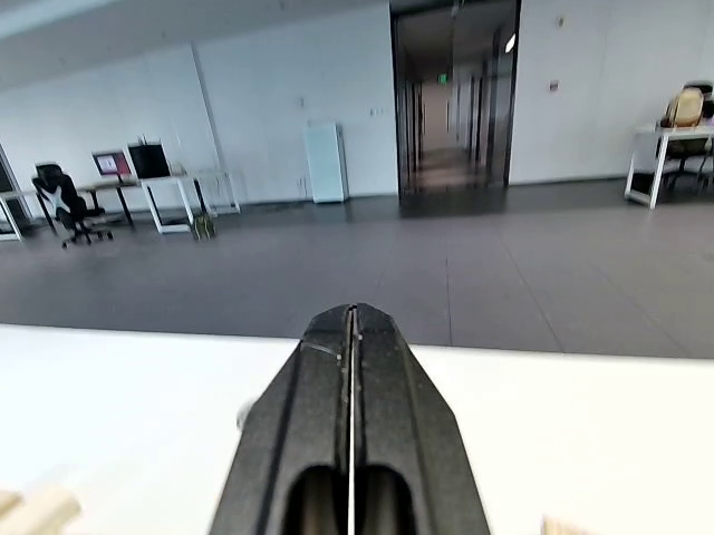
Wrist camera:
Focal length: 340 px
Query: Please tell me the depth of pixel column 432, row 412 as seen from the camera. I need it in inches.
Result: 2.4 in
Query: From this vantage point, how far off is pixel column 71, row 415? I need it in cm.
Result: 38.6 cm
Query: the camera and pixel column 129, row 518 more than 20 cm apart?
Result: Yes
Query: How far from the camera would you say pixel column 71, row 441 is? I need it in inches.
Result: 13.7 in
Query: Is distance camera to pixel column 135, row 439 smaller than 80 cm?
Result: Yes
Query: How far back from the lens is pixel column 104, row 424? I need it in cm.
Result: 36.7 cm
